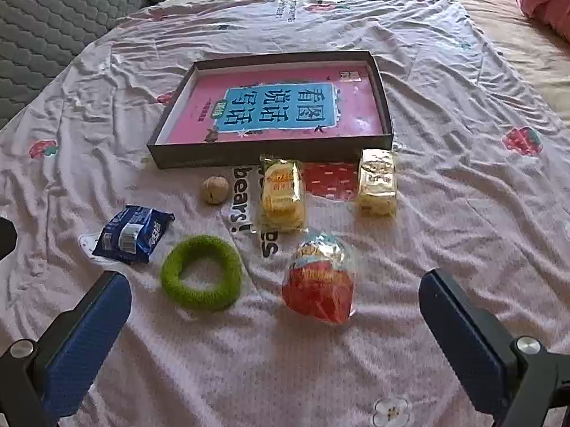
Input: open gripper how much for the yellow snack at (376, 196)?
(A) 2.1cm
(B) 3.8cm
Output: (B)
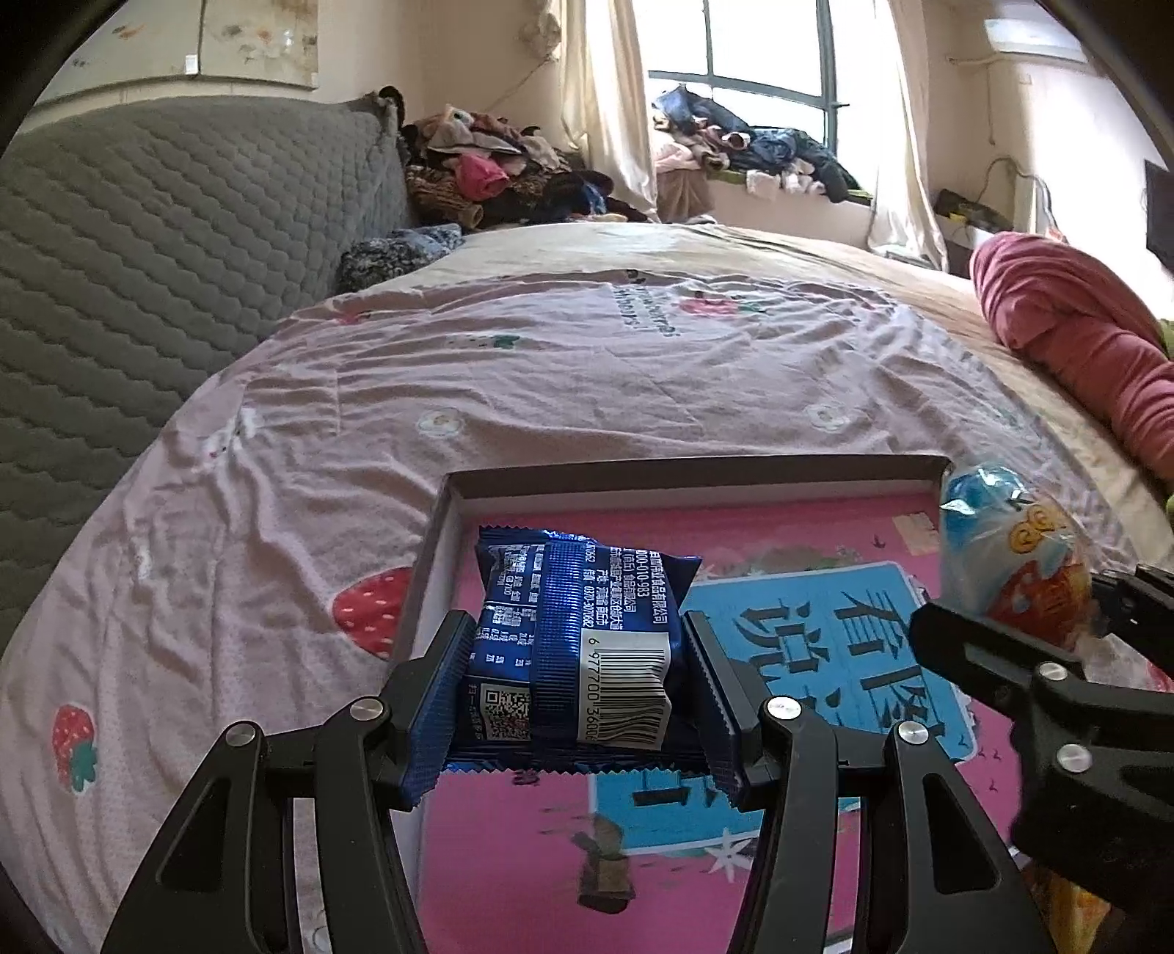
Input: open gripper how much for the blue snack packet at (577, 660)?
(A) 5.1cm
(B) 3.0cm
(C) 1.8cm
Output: (A)
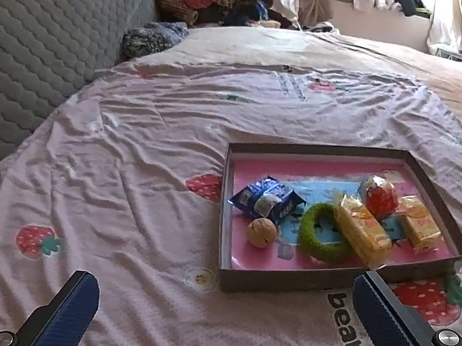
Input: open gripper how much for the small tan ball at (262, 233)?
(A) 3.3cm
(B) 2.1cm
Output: (A)
